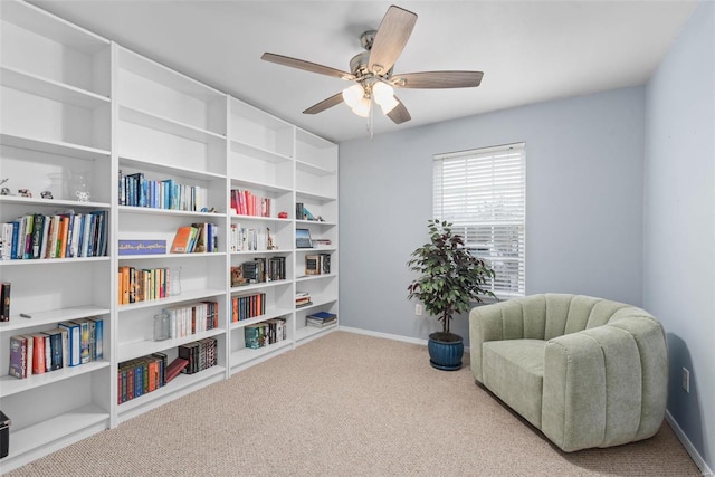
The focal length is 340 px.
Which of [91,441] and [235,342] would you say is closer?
[91,441]

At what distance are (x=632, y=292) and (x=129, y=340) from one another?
406 centimetres

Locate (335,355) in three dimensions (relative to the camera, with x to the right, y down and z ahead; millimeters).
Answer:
(-222, 1196, 3443)

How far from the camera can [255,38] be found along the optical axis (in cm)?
219

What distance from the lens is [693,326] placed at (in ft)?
6.16

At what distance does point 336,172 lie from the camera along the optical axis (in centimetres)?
440

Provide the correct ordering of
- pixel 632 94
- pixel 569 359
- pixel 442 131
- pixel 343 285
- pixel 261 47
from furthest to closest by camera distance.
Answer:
pixel 343 285
pixel 442 131
pixel 632 94
pixel 261 47
pixel 569 359

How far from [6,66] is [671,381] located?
4.23m

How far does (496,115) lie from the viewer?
339 centimetres

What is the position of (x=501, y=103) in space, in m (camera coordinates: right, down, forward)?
(1.36, -1.28, 3.19)

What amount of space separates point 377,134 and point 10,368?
145 inches

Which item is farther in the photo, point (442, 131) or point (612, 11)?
point (442, 131)

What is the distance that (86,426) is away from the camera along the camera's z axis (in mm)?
2023

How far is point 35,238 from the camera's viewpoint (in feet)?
6.18

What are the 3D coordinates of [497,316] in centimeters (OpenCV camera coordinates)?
(111, 62, 267)

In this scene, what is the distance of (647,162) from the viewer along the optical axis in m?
2.73

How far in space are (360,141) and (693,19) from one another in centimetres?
300

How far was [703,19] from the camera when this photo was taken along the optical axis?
179 cm

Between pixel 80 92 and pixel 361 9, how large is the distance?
173cm

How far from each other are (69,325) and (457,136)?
3613 mm

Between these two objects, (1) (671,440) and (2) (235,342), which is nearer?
(1) (671,440)

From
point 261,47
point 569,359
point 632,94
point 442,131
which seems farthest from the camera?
point 442,131

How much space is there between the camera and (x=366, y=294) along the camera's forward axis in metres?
4.19
